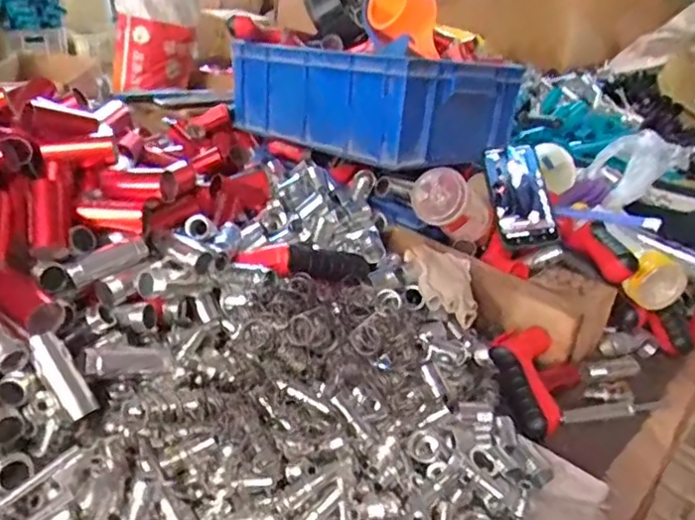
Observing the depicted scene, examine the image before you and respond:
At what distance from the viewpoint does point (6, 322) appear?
1.493ft

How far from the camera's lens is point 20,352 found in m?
0.431

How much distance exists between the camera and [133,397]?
1.551ft

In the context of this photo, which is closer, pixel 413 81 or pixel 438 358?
pixel 438 358

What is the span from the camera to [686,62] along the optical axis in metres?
1.844

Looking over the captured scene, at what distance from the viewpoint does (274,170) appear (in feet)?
2.970

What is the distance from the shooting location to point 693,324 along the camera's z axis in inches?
33.33

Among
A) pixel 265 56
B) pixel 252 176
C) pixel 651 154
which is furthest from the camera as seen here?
pixel 265 56

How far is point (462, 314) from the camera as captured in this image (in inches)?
27.39

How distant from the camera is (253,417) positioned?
0.484 meters

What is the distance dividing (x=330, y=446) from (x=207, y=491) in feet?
0.340

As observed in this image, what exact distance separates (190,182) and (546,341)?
1.427 feet

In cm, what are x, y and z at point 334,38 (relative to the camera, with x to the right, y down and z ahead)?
(-1.9, -31.2, 85.2)

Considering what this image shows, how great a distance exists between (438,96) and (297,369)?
1.441 feet

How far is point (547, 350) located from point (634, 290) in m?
0.165

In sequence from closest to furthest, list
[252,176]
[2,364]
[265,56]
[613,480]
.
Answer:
[2,364] < [613,480] < [252,176] < [265,56]

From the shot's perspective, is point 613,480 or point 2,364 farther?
point 613,480

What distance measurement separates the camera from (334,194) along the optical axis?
832 mm

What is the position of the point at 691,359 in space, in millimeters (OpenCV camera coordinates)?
(430, 125, 756)

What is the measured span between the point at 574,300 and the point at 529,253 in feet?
0.282

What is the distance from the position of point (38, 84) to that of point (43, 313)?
0.323 m

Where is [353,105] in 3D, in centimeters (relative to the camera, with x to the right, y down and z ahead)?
(0.9, -21.6, 84.7)

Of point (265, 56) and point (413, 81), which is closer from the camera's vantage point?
point (413, 81)
